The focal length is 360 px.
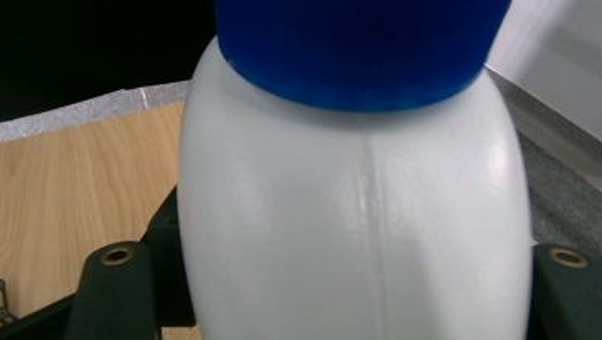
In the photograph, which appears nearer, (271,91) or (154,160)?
(271,91)

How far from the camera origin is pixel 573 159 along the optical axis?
4.389ft

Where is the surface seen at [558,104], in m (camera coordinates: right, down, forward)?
(0.973, -0.248, 1.392)

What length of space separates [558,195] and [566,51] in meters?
0.522

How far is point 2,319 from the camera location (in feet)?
0.890

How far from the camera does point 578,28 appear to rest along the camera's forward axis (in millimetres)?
1259

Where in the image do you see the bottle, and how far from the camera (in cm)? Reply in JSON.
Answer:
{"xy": [357, 241], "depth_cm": 5.8}

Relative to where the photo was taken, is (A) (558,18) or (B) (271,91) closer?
(B) (271,91)

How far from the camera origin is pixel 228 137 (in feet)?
0.218

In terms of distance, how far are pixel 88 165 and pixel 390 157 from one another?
18.27 inches

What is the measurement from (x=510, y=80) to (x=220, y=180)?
69.16 inches

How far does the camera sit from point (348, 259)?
5.8 centimetres

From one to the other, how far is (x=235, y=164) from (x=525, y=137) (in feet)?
5.281

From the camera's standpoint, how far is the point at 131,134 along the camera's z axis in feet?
1.554

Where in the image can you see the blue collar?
(357, 37)

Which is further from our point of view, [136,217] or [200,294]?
[136,217]

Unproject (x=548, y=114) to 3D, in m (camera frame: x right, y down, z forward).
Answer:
(0.955, -0.214, 1.420)

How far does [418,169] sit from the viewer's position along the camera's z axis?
6.4 cm

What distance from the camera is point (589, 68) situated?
126.7cm
